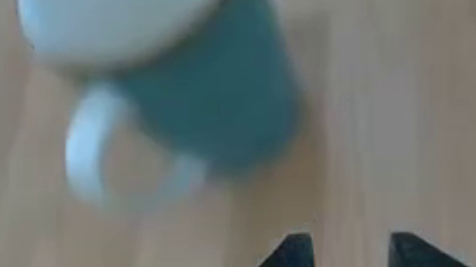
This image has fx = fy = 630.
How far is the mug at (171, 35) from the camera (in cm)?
23.9
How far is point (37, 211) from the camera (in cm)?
34.2
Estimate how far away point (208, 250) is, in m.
0.303
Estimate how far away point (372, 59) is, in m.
0.326
